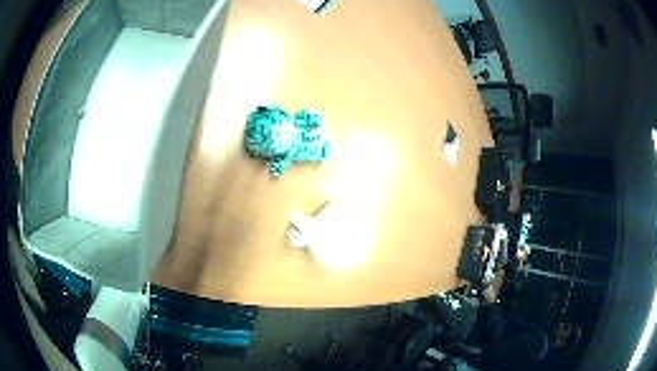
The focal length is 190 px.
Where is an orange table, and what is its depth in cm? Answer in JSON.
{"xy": [402, 125], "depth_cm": 53.9}
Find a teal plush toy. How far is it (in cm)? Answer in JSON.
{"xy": [282, 135], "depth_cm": 26.5}
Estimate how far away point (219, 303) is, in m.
0.314
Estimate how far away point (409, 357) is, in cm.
137.5
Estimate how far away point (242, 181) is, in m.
0.296
